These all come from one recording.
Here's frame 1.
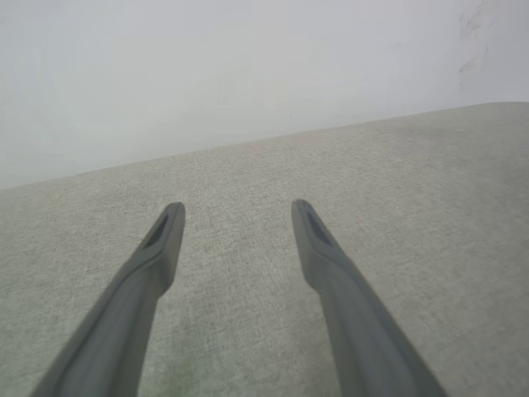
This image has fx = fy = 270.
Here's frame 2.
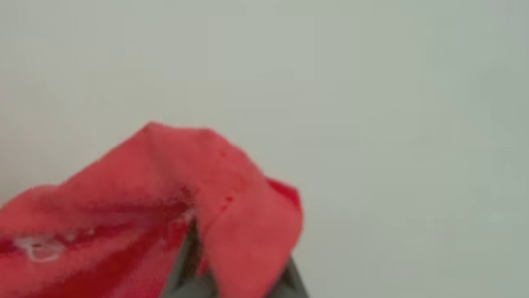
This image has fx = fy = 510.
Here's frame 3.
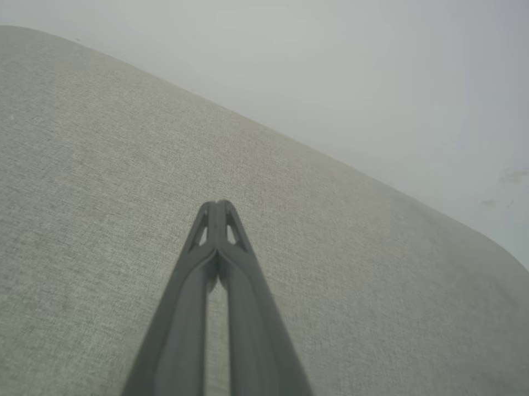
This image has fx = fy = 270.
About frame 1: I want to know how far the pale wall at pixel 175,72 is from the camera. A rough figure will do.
Roughly 414 mm.
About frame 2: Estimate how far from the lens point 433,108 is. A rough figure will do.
Roughly 321 mm.
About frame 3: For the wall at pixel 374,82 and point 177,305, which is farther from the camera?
The wall at pixel 374,82.
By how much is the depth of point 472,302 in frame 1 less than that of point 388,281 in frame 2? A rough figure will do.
213 mm.
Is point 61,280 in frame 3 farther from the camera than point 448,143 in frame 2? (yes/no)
No.
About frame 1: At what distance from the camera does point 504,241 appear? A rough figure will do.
Roughly 165 mm.
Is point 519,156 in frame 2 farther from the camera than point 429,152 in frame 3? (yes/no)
No.
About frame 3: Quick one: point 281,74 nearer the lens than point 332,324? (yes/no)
No.
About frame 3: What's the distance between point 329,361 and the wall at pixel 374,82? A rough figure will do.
Roughly 570 mm.
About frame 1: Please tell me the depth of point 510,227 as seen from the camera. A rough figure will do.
Roughly 174 mm.
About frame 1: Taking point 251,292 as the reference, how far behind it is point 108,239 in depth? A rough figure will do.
Roughly 37 mm.
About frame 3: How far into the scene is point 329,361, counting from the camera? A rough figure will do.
Roughly 206 mm.
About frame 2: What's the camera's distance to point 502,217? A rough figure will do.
Roughly 327 mm.
